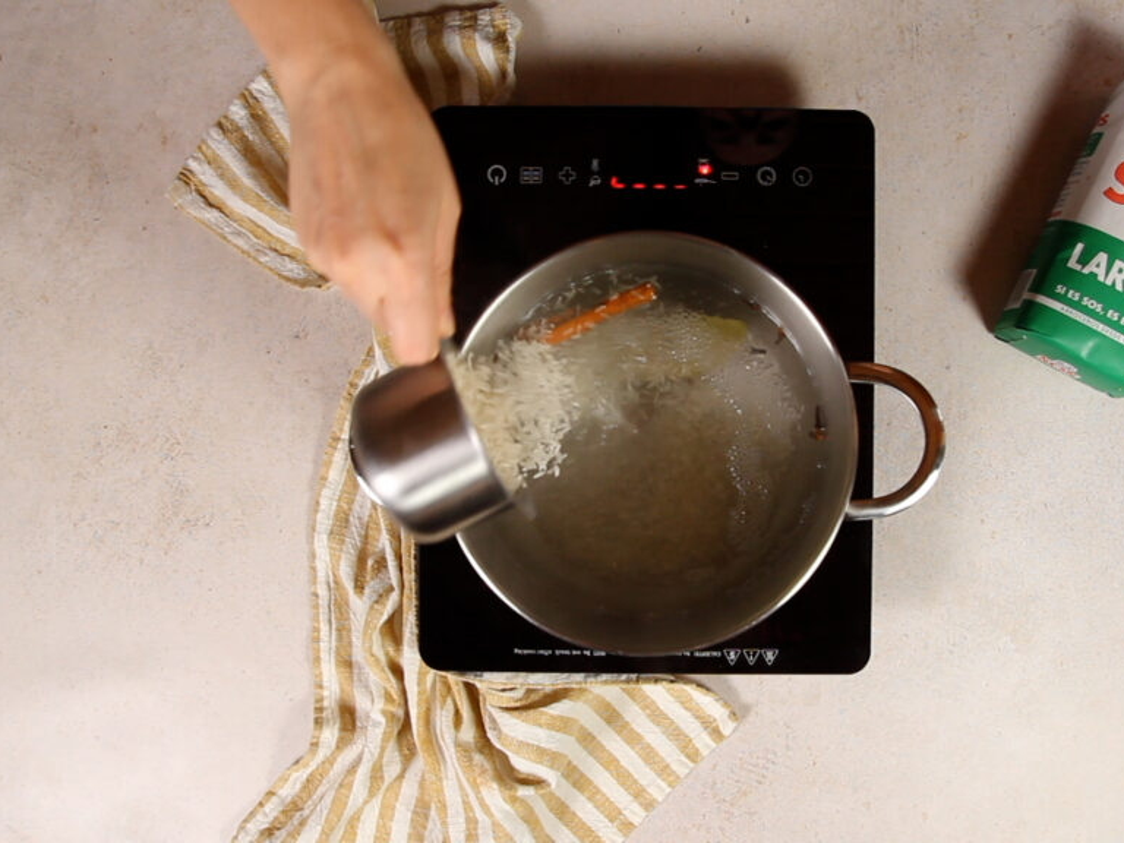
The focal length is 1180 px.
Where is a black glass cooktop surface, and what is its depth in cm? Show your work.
Position in the image: (706, 196)
Edge pixels: (652, 669), (678, 111)
Size in the image = sqrt((678 - 652)^2 + (669 - 111)^2) = 559 px
Real size ≈ 33.4 cm
Depth = focal length * real size / size in the image = 1180 * 33.4 / 559 = 70.5 cm
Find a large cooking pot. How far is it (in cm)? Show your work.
Position in the image: (660, 555)
Edge pixels: (562, 637), (814, 316)
Size in the image = sqrt((814 - 562)^2 + (637 - 316)^2) = 408 px
Real size ≈ 22.6 cm
Depth = focal length * real size / size in the image = 1180 * 22.6 / 408 = 65.4 cm
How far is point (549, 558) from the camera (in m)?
0.662
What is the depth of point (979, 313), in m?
0.755
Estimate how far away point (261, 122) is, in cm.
73.5
